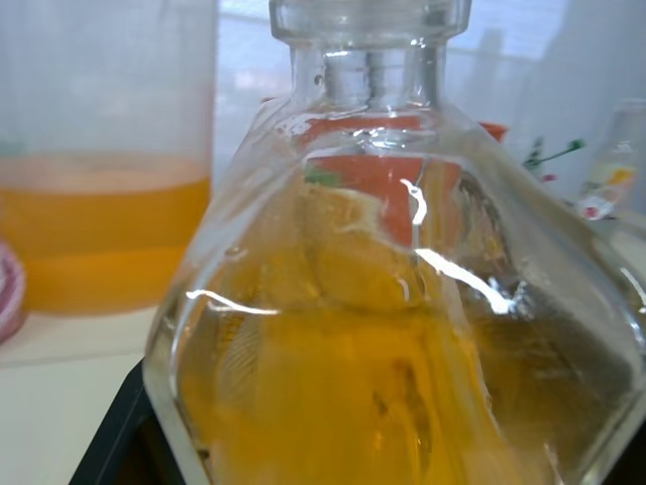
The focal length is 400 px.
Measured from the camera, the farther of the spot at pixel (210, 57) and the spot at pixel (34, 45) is the spot at pixel (210, 57).
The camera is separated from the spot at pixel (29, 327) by 0.26 m.
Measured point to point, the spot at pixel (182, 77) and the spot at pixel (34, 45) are 0.08 m apart.
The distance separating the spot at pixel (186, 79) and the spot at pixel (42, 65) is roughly 0.09 m.
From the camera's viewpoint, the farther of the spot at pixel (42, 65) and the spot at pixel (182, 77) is the spot at pixel (182, 77).
